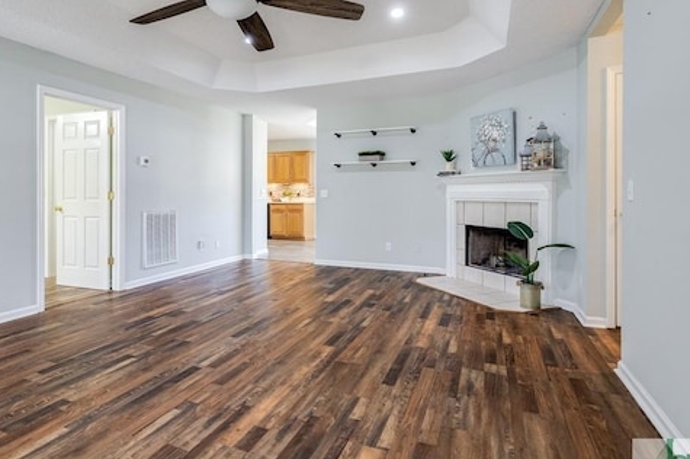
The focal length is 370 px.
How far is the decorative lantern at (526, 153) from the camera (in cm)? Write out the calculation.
Edges: (527, 137), (526, 170)
Actual size ≈ 33.9 cm
Apparent size = √((527 - 526)² + (170 - 137)²) = 33 px
Distance = focal length · actual size / apparent size = 370 · 33.9 / 33 = 380.1 cm
